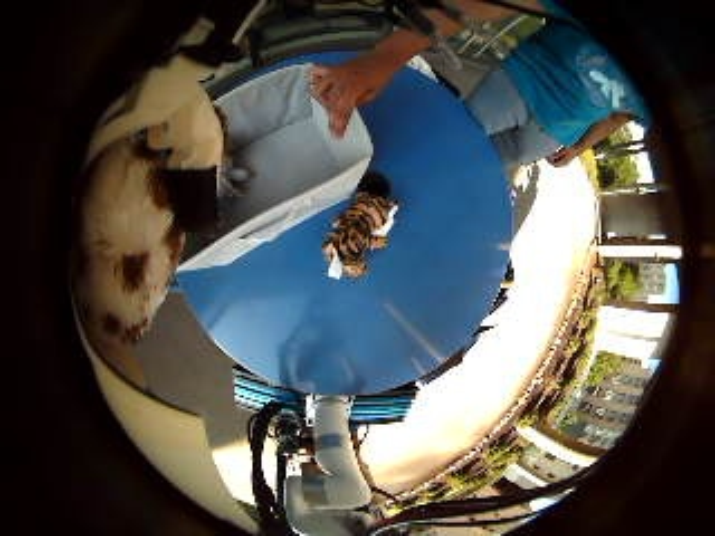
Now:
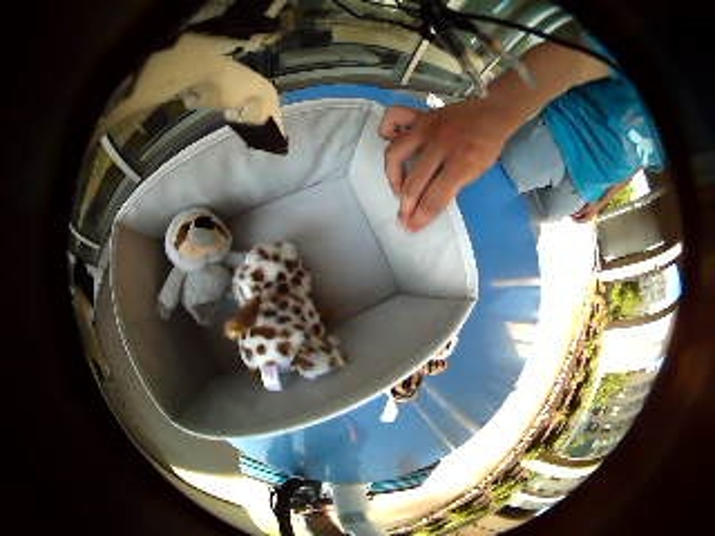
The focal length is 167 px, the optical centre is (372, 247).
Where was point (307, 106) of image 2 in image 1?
[275, 71]
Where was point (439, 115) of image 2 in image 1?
[347, 64]
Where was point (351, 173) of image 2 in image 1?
[313, 113]
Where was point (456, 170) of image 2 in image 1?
[351, 89]
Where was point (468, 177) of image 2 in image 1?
[359, 92]
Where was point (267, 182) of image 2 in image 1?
[255, 122]
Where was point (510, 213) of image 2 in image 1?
[473, 146]
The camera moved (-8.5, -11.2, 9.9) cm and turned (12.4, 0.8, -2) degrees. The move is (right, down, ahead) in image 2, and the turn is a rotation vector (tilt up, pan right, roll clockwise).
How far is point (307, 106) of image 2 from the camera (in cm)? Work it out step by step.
Same point in image 1: (275, 71)
Lens distortion: too large to triangulate
Depth ≈ 12.0 cm
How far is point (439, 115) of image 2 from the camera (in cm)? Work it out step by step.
Same point in image 1: (347, 64)
Lens distortion: too large to triangulate
Depth ≈ 11.0 cm
